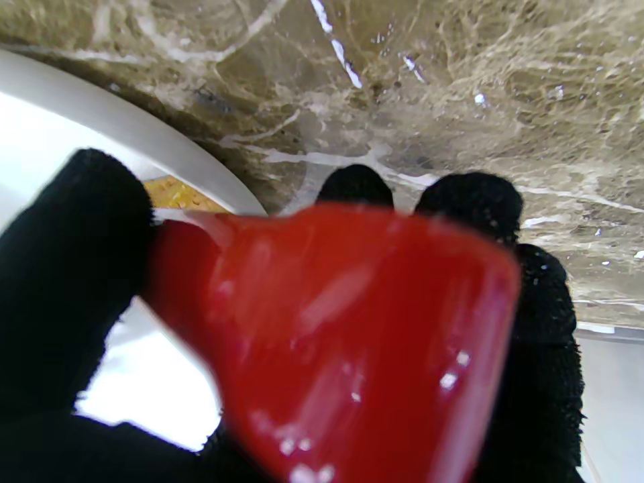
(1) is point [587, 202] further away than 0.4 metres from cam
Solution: No.
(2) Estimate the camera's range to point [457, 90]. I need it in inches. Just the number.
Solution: 5.2
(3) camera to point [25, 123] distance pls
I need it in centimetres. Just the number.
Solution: 19.8
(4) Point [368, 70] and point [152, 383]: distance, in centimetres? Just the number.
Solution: 53.7
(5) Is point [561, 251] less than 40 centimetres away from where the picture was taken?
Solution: Yes.
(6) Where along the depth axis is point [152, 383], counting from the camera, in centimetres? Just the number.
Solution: 52.0
